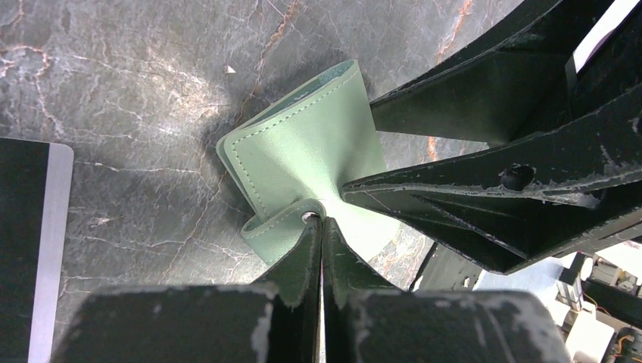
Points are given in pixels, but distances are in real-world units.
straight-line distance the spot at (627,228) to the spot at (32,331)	0.187 meters.
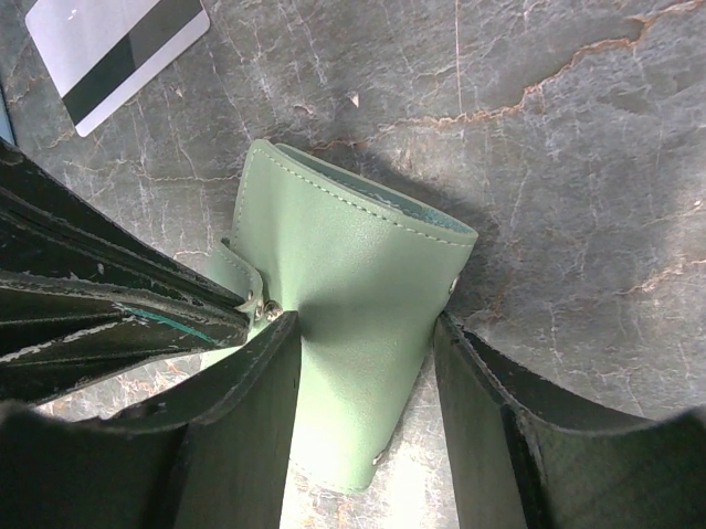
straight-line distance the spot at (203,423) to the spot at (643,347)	0.116 meters.
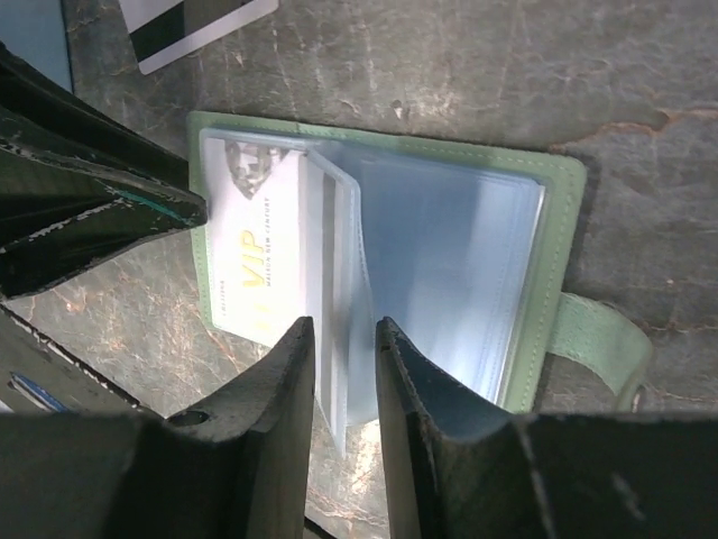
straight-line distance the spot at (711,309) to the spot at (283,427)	0.124 meters.
